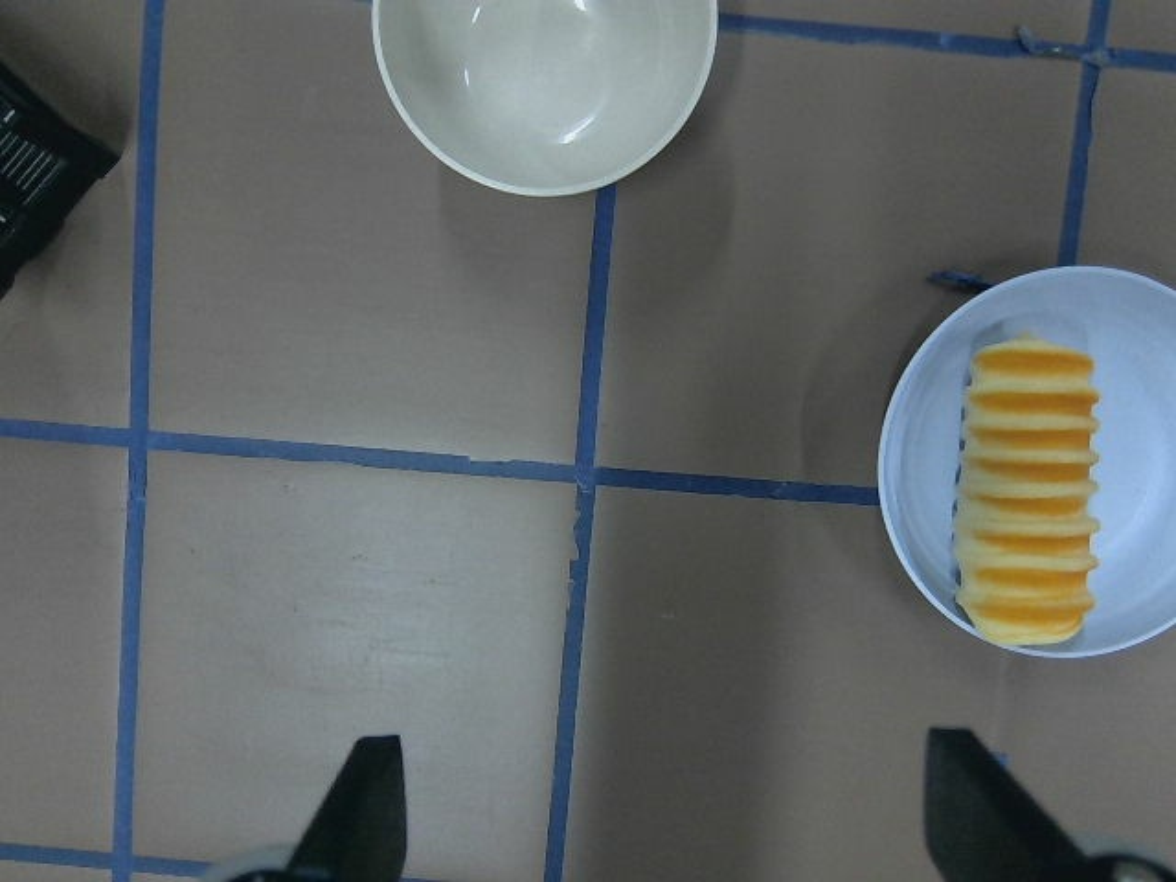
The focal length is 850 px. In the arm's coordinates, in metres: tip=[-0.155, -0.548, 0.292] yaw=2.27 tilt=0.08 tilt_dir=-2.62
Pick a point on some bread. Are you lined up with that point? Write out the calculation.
Bread: at (1026, 528)
Spot straight below the gripper: (613, 528)
Error right in the picture ≈ 0.197 m
Error up in the picture ≈ 0.003 m
Picture right, in the arm's axes = (cos(yaw), sin(yaw)) = (cos(2.27), sin(2.27)) = (-0.644, 0.765)
Picture up, in the arm's axes = (-sin(yaw), cos(yaw)) = (-0.765, -0.644)
Move = error right × picture right + error up × picture up = 0.197 × (-0.644, 0.765) + 0.003 × (-0.765, -0.644) = (-0.129, 0.149) m
Goal = tip + move = (-0.155, -0.548) + (-0.129, 0.149) = (-0.284, -0.399) m
Distance to move = √((-0.129)² + 0.149²) = 0.197 m
Lined up (within 0.02 m)? 0.197 ≥ 0.02, so no
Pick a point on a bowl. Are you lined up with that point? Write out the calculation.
Bowl: at (537, 96)
Spot straight below the gripper: (613, 528)
Error right in the picture ≈ -0.034 m
Error up in the picture ≈ 0.225 m
Picture right, in the arm's axes = (cos(yaw), sin(yaw)) = (cos(2.27), sin(2.27)) = (-0.644, 0.765)
Picture up, in the arm's axes = (-sin(yaw), cos(yaw)) = (-0.765, -0.644)
Move = error right × picture right + error up × picture up = -0.034 × (-0.644, 0.765) + 0.225 × (-0.765, -0.644) = (-0.150, -0.171) m
Goal = tip + move = (-0.155, -0.548) + (-0.150, -0.171) = (-0.305, -0.719) m
Distance to move = √((-0.150)² + (-0.171)²) = 0.227 m
Lined up (within 0.02 m)? 0.227 ≥ 0.02, so no
